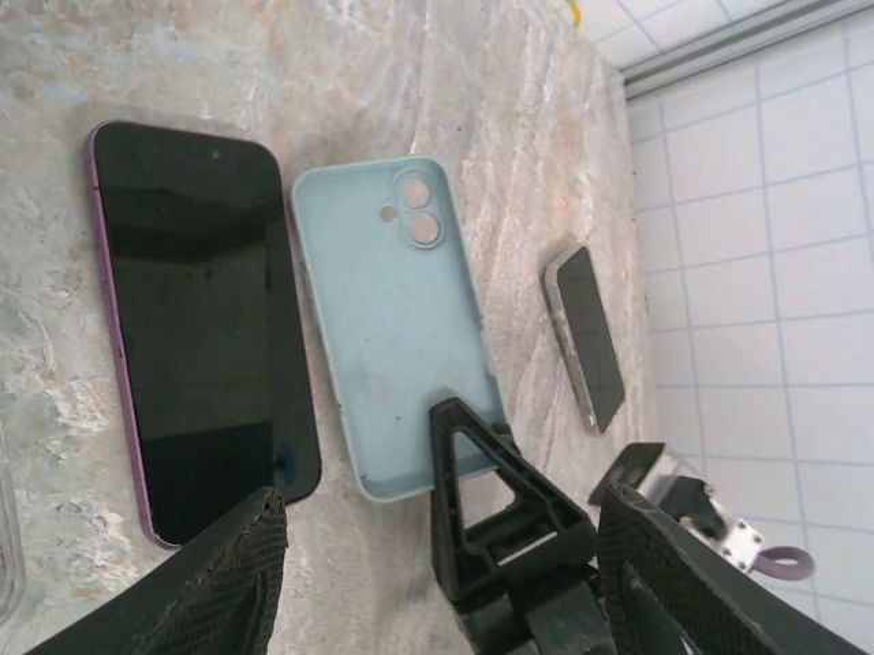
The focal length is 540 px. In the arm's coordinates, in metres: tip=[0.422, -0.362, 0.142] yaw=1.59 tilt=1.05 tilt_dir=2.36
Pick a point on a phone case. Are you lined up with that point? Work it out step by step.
Phone case: pixel (396, 314)
Spot straight below the gripper: (142, 473)
Gap right in the picture: about 0.099 m
Gap up in the picture: about 0.064 m
Picture right, in the arm's axes = (cos(yaw), sin(yaw)) = (cos(1.59), sin(1.59)) = (-0.019, 1.000)
Picture up, in the arm's axes = (-sin(yaw), cos(yaw)) = (-1.000, -0.019)
Move = gap right * picture right + gap up * picture up = 0.099 * (-0.019, 1.000) + 0.064 * (-1.000, -0.019) = (-0.066, 0.098) m
New position = tip + move = (0.422, -0.362) + (-0.066, 0.098) = (0.356, -0.264) m
Length of the move = sqrt((-0.066)^2 + 0.098^2) = 0.118 m
Lined up (within 0.02 m)? 0.118 >= 0.02, so no
